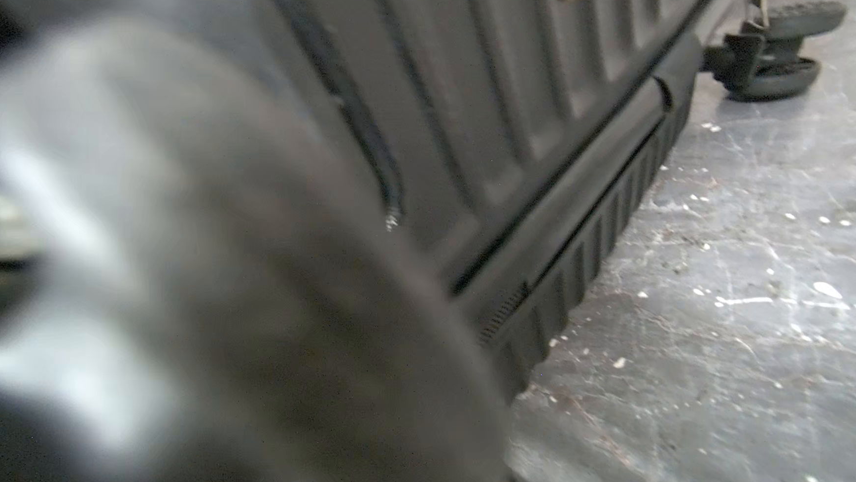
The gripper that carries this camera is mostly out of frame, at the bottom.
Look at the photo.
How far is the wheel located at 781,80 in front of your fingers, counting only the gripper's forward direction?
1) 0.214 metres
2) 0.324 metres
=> 1) 0.214 metres
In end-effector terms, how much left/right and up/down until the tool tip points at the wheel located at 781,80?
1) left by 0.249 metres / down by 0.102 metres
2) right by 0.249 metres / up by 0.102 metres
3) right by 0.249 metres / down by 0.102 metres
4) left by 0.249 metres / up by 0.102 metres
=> 2) right by 0.249 metres / up by 0.102 metres
